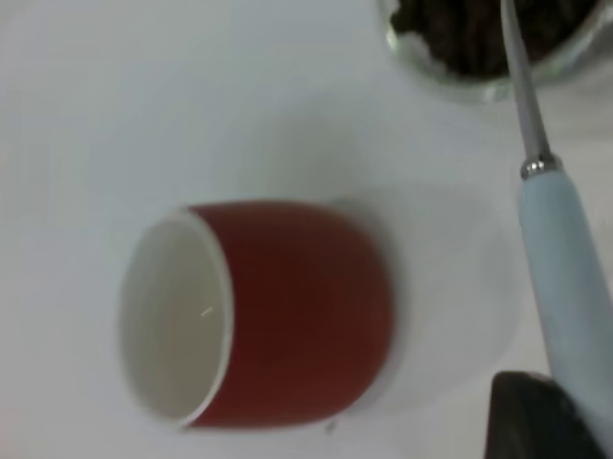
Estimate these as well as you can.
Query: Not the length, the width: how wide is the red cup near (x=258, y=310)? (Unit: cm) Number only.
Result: 10.9
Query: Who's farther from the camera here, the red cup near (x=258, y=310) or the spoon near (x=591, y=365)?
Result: red cup
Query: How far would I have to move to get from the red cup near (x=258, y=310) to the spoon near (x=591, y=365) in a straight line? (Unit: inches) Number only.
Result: 6.8
